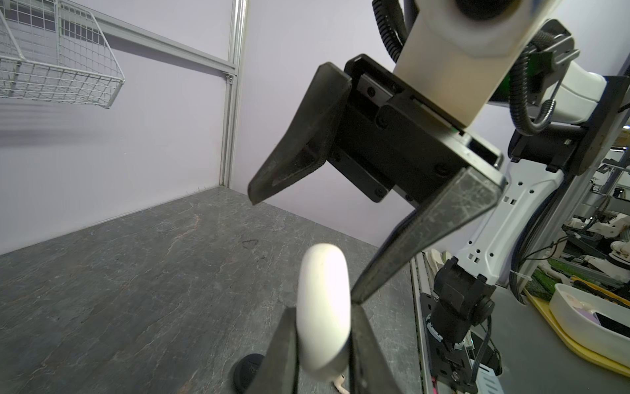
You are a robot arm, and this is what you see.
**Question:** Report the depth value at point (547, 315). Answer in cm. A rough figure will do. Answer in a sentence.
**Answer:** From where the picture was taken, point (547, 315) is about 55 cm away.

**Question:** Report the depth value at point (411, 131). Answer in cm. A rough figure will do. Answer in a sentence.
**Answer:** From where the picture was taken, point (411, 131) is about 12 cm away.

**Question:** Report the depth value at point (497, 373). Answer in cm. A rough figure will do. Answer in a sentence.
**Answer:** From where the picture was taken, point (497, 373) is about 39 cm away.

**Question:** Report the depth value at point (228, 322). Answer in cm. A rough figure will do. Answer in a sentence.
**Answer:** From where the picture was taken, point (228, 322) is about 37 cm away.

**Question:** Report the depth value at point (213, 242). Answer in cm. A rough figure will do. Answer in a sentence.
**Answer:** From where the picture was taken, point (213, 242) is about 54 cm away.

